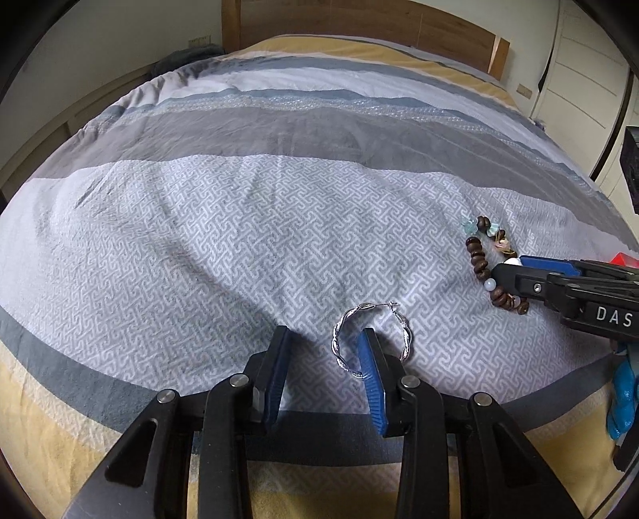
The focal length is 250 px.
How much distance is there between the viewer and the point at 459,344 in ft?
0.328

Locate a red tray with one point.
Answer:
[627, 260]

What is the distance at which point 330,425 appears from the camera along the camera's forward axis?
0.081 m

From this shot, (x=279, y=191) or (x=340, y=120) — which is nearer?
(x=279, y=191)

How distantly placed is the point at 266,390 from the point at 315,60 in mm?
943

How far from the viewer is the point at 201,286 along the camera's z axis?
10.6cm

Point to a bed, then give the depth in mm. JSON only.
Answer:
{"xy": [279, 239], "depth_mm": 127}

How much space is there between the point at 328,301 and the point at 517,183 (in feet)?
0.855

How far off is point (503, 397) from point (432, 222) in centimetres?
11.1

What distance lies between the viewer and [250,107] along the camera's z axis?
26.1 centimetres

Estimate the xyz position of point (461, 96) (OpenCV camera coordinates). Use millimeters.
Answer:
(423, -540, 528)

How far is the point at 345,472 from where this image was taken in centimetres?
7.0

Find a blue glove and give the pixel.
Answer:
(623, 399)

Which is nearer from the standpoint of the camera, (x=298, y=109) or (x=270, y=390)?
(x=270, y=390)

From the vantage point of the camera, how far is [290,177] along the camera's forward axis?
16.2 cm

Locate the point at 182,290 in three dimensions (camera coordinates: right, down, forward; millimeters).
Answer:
(-68, 9, 103)

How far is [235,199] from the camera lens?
0.471ft

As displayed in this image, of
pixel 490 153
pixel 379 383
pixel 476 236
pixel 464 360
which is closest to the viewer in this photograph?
pixel 379 383

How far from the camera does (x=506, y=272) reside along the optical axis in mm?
114

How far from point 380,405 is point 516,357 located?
0.091 metres
